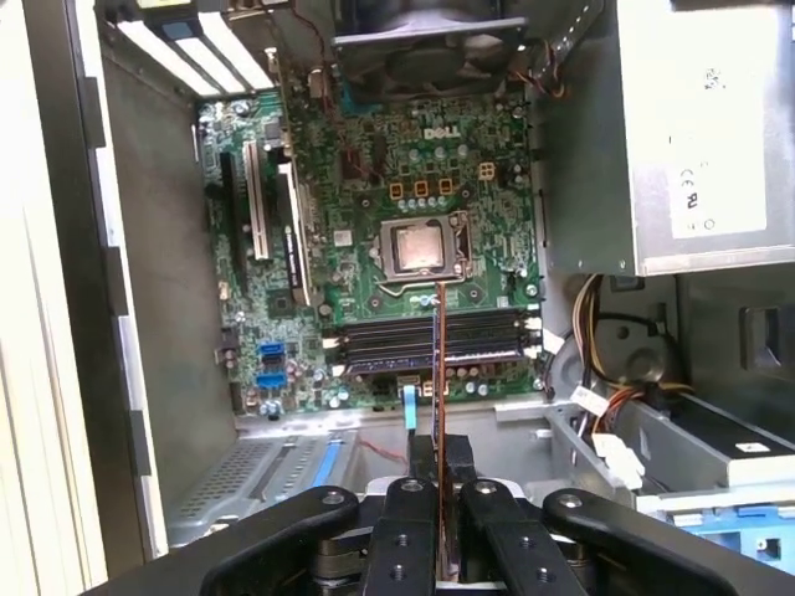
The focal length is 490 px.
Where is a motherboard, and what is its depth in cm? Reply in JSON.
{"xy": [345, 207], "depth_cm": 37.0}
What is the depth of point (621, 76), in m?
0.221
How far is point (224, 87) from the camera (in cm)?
35.1
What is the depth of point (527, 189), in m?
0.366
